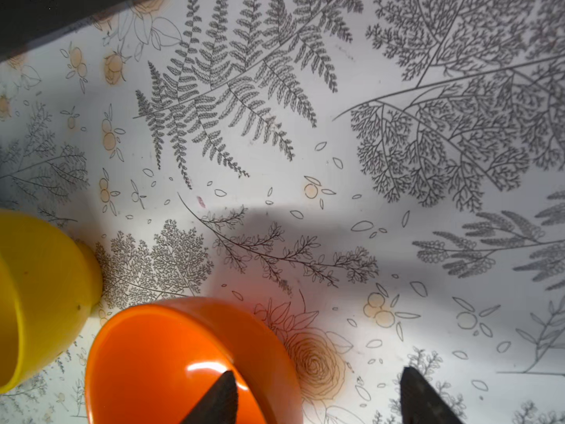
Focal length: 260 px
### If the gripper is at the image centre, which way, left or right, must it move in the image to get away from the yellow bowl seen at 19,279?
right

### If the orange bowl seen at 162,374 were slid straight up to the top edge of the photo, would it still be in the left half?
yes

